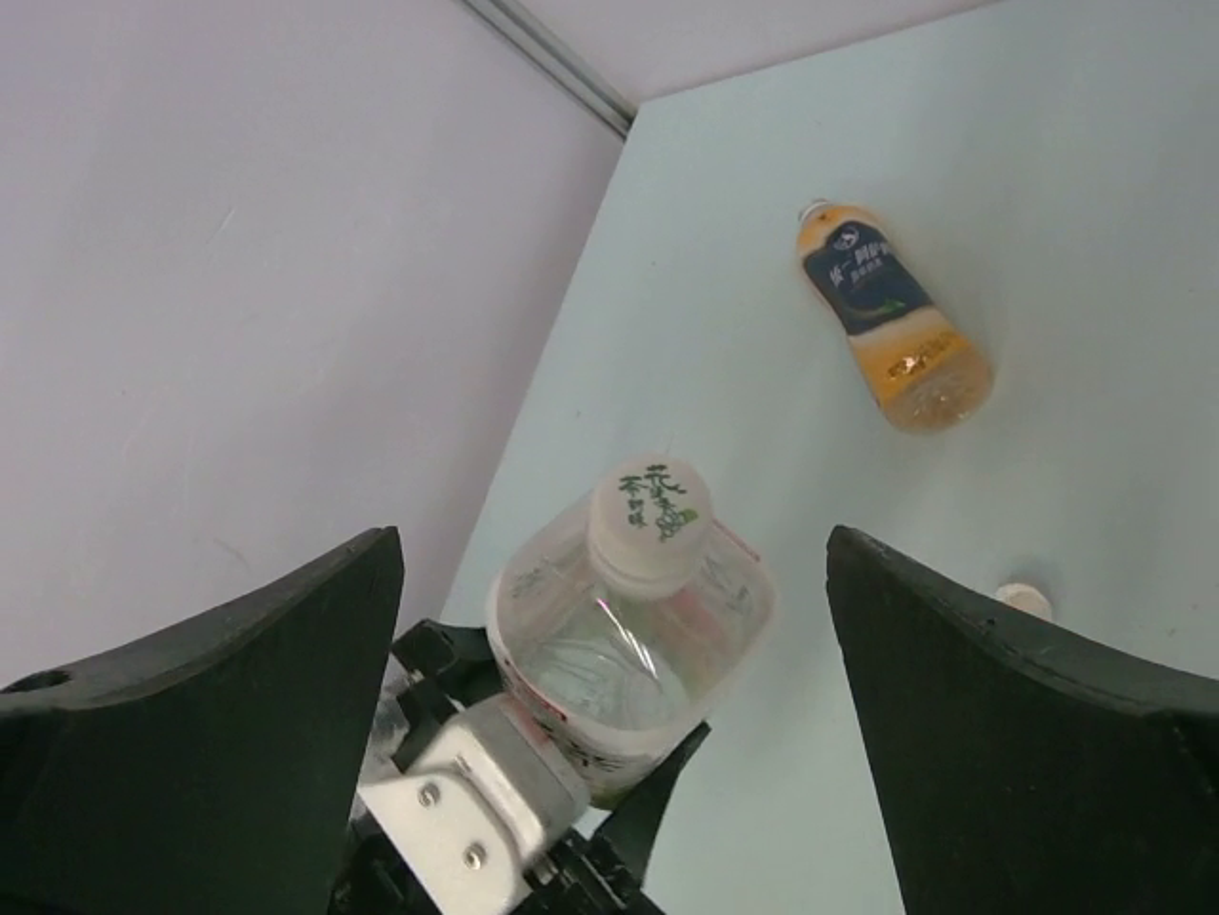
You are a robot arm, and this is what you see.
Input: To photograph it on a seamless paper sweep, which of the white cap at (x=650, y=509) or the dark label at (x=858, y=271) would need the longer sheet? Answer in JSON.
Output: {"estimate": "the dark label"}
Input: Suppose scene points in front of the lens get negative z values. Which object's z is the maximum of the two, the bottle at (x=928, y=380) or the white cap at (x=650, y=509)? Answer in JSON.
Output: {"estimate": "the white cap"}
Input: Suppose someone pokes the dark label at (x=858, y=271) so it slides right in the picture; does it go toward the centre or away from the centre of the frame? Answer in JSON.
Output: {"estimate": "away from the centre"}
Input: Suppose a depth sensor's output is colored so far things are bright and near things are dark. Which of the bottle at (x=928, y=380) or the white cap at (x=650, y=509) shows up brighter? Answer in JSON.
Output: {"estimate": "the bottle"}
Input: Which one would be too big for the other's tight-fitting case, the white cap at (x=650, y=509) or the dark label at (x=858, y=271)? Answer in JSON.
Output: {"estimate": "the dark label"}
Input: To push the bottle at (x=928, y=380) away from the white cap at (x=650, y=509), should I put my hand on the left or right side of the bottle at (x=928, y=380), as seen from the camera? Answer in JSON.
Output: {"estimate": "left"}
